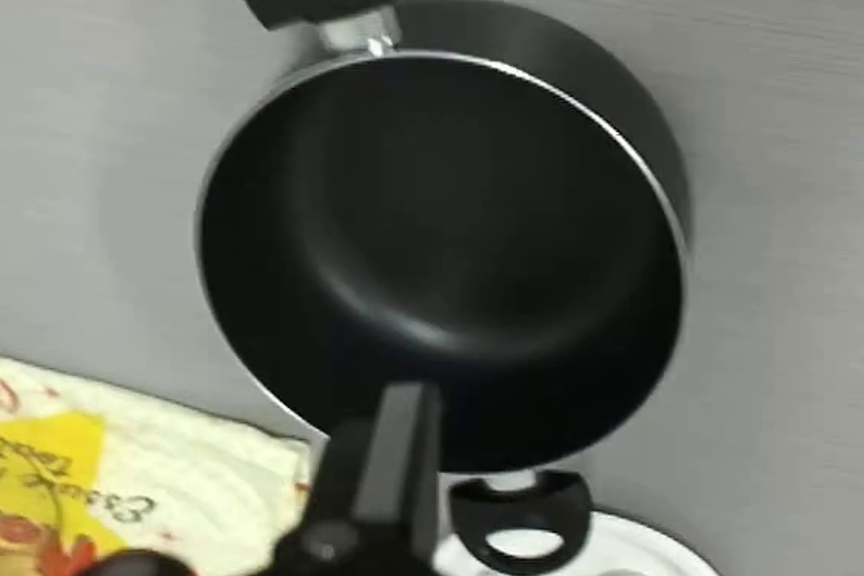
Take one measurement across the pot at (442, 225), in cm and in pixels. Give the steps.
True size ≈ 23.5 cm
Edges: (215, 156), (691, 225)
Apparent size = √((691 − 215)² + (225 − 156)²) = 481 px
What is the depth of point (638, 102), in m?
0.547
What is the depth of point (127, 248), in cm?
70.1
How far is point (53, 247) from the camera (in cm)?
71.0
